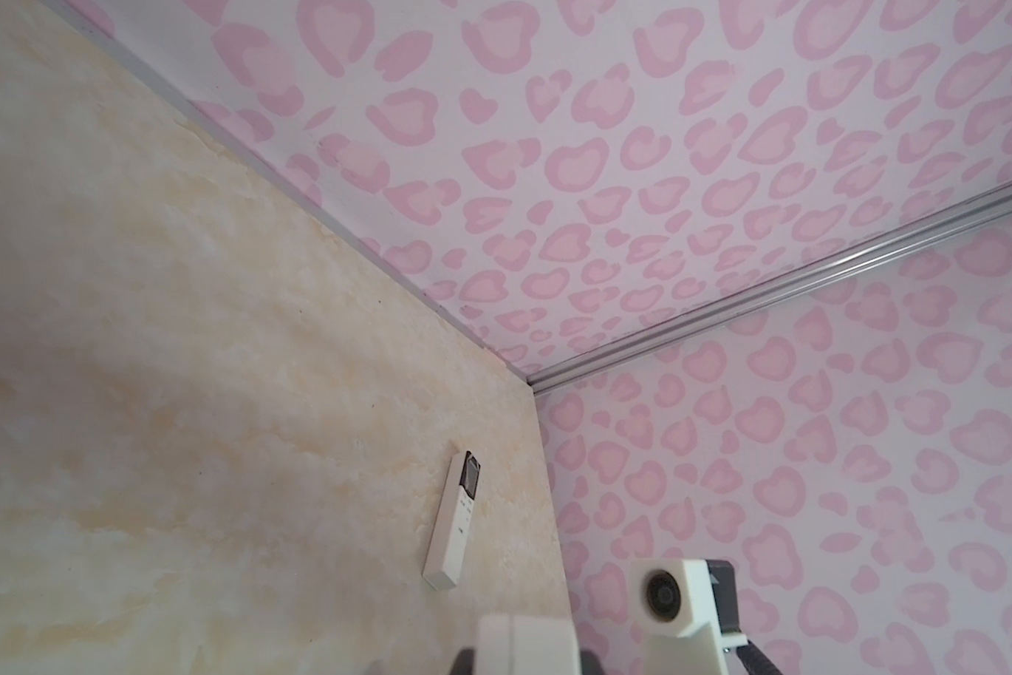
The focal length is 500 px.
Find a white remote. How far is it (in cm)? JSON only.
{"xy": [450, 531], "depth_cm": 50.4}
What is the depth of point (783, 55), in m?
0.492
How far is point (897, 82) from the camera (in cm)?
54.1
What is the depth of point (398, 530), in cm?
47.0
